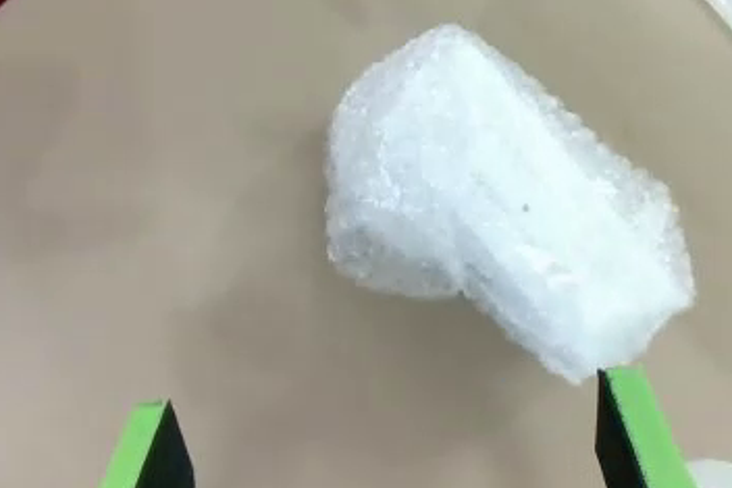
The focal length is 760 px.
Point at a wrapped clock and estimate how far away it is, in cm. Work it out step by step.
Pixel: (508, 200)
Edges: (342, 98), (647, 346)
Size in the image = sqrt((647 - 342)^2 + (346 - 98)^2) = 393 px
Real size: about 14.8 cm
Depth = focal length * real size / size in the image = 760 * 14.8 / 393 = 28.6 cm
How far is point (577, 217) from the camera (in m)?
0.263
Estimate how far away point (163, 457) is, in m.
0.128
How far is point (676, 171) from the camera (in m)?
0.351
